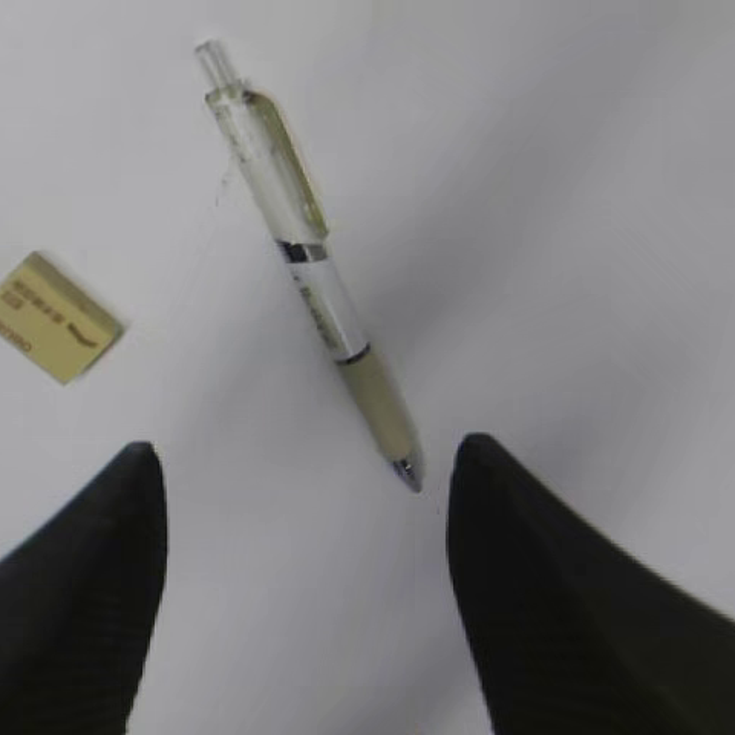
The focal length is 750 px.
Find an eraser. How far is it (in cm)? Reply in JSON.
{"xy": [35, 310], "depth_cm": 20.3}
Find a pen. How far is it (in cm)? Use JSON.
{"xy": [250, 121], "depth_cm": 19.3}
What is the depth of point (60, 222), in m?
0.206
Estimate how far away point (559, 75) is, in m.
0.203
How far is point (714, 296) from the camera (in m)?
0.233
